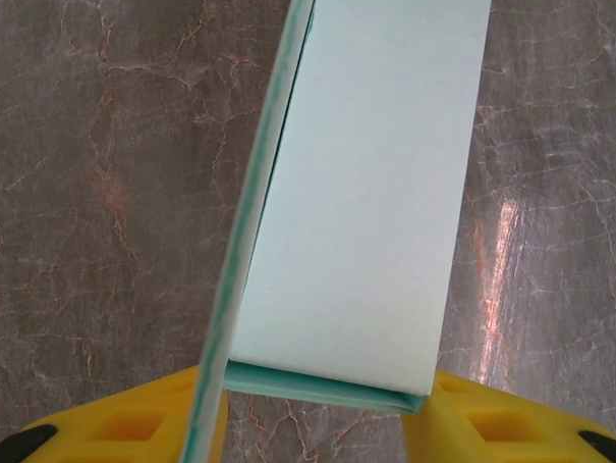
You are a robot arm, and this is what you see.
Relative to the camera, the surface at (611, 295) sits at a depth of 0.186 m.
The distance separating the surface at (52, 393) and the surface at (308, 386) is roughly 0.145 m.
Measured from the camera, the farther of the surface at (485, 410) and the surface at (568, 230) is the surface at (568, 230).
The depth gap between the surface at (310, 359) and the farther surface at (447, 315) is 0.110 m.
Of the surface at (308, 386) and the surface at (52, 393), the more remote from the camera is the surface at (52, 393).
